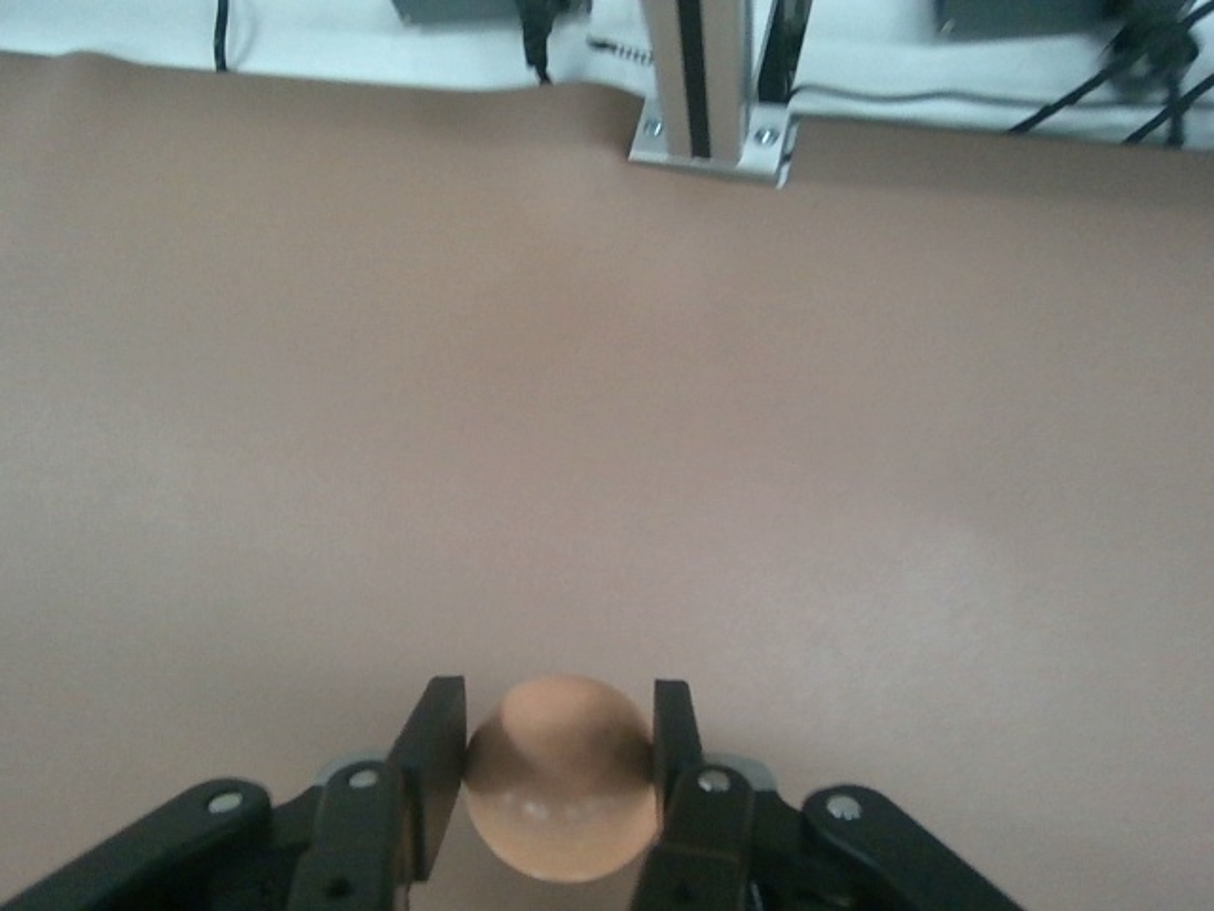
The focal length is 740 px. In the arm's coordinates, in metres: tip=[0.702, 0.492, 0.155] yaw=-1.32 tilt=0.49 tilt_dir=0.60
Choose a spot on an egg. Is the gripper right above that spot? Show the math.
Egg: at (558, 773)
Where the gripper would land: (563, 725)
Error right in the image ≈ 0.002 m
Error up in the image ≈ -0.009 m
Image right, in the arm's axes = (cos(yaw), sin(yaw)) = (cos(-1.32), sin(-1.32)) = (0.248, -0.969)
Image up, in the arm's axes = (-sin(yaw), cos(yaw)) = (0.969, 0.248)
Move = error right × image right + error up × image up = 0.002 × (0.248, -0.969) + (-0.009) × (0.969, 0.248) = (-0.008, -0.004) m
Goal = tip + move = (0.702, 0.492) + (-0.008, -0.004) = (0.694, 0.488) m
Length of the move = √((-0.008)² + (-0.004)²) = 0.009 m
Lined up (within 0.02 m)? 0.009 < 0.02, so yes
